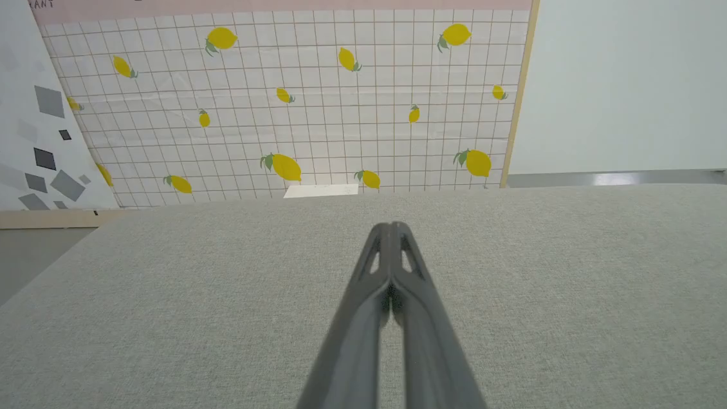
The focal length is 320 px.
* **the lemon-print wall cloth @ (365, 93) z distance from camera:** 88.4 centimetres
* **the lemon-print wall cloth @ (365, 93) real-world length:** 127.6 centimetres
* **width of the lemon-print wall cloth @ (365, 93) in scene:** 47.4 centimetres
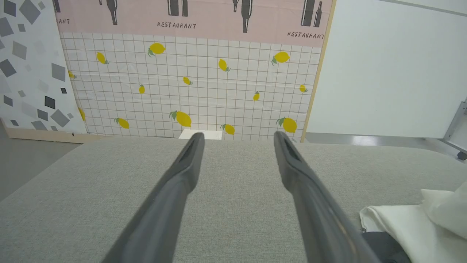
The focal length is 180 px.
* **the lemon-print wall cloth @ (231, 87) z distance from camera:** 93.7 centimetres
